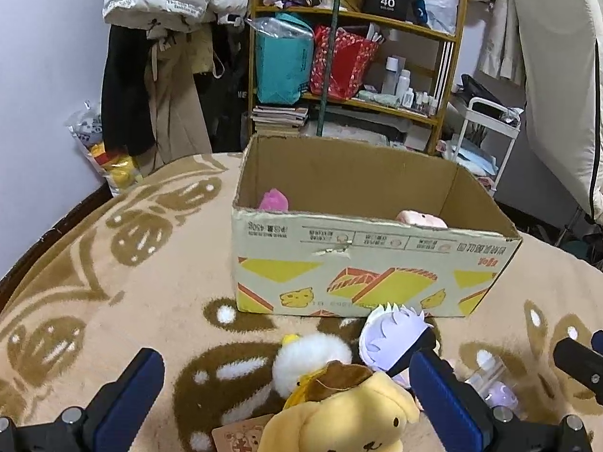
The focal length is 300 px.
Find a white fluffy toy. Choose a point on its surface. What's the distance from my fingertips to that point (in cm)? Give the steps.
Where the fingertips would meet: pixel (286, 343), depth ≈ 13.1 cm
White fluffy toy: pixel (308, 362), depth ≈ 19.8 cm
Forward = object depth − fingertip depth = 19.8 − 13.1 = 6.7 cm
Right of the fingertips ≈ 1.5 cm
Down from the fingertips ≈ 3.1 cm
Total distance = √(forward² + right² + down²) = √(6.7² + 1.5² + 3.1²) = 7.5 cm
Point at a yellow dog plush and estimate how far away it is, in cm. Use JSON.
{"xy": [335, 434], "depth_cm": 15.4}
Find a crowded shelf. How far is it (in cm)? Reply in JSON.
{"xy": [401, 112], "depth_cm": 86.9}
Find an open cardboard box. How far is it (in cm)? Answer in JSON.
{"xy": [369, 275], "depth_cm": 22.6}
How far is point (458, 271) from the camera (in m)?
0.224
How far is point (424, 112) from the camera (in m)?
0.888
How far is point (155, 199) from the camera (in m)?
0.401
